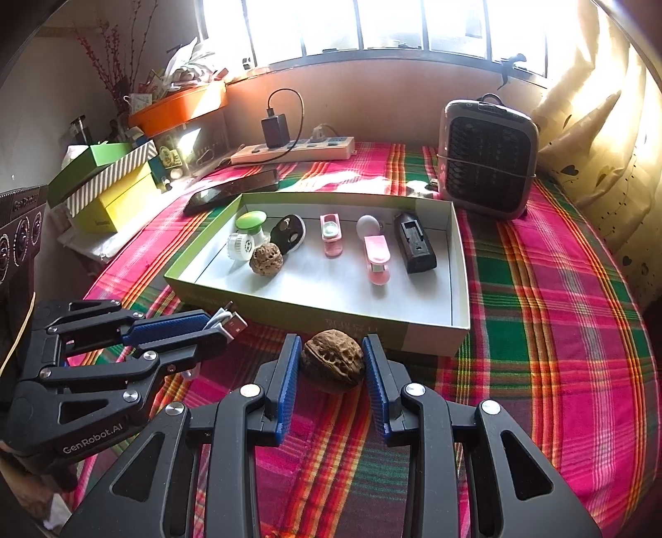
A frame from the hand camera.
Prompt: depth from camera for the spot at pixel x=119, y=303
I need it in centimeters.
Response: It's 12.6 centimeters away.

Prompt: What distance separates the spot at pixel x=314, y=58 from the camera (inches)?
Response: It's 16.4 inches away.

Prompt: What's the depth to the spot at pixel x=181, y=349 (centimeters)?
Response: Depth: 11.3 centimeters.

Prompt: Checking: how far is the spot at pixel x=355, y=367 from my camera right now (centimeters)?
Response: The camera is 10.4 centimeters from the spot at pixel x=355, y=367.

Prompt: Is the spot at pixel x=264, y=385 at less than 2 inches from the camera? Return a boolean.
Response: false

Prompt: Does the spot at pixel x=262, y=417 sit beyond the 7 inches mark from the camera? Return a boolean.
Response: false

